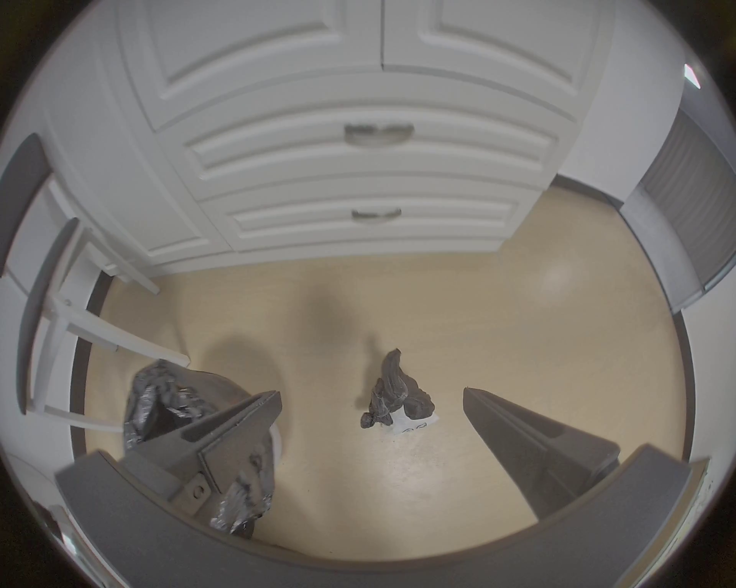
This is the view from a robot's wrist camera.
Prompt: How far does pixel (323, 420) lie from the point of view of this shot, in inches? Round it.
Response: 15 inches.

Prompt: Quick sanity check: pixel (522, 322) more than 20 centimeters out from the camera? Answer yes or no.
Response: Yes.

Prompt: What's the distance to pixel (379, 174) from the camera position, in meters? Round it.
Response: 0.34 meters.

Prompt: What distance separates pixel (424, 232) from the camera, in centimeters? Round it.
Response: 49 centimeters.

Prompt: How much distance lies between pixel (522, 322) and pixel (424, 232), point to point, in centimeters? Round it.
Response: 37 centimeters.

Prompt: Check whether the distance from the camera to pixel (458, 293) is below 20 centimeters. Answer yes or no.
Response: No.

